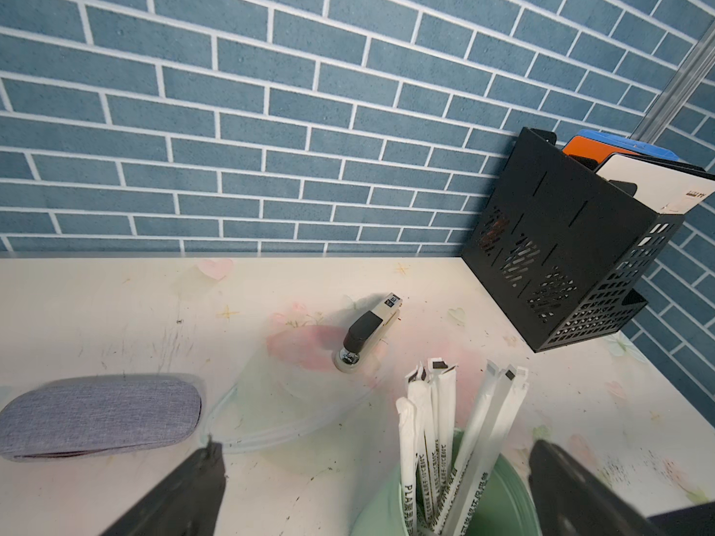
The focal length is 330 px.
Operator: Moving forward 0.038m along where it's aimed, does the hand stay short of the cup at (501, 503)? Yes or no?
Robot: Yes.
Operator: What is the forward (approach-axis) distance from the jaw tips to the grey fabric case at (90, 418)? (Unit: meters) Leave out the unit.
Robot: 0.15
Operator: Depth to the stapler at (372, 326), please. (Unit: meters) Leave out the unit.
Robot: 0.44
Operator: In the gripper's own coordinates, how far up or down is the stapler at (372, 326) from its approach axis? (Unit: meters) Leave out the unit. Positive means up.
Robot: -0.18
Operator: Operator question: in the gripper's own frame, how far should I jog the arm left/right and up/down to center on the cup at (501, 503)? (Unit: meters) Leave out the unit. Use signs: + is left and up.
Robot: (-0.09, -0.17)
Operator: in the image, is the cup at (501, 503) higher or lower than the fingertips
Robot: Lower.
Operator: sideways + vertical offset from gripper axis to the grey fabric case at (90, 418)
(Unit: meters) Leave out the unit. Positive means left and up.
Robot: (0.27, -0.17)
